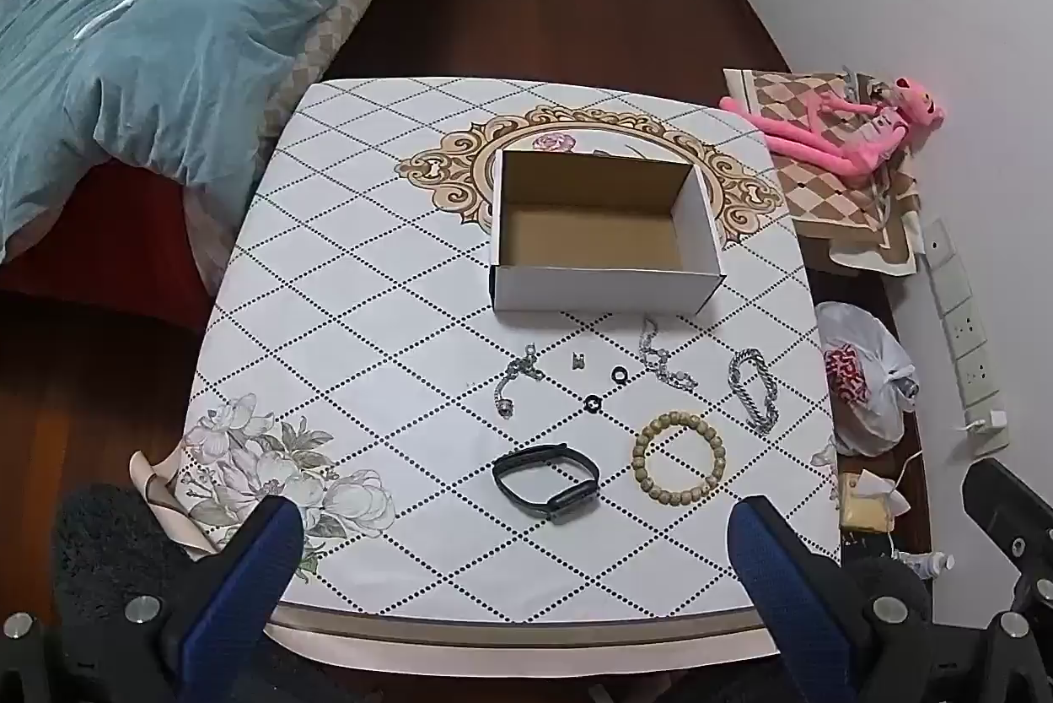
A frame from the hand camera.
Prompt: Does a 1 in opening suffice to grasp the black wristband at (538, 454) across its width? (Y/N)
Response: N

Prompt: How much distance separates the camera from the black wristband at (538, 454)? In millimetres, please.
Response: 375

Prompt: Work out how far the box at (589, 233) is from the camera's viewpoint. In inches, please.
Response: 18.4

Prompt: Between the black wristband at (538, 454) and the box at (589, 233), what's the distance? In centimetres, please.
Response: 21.3

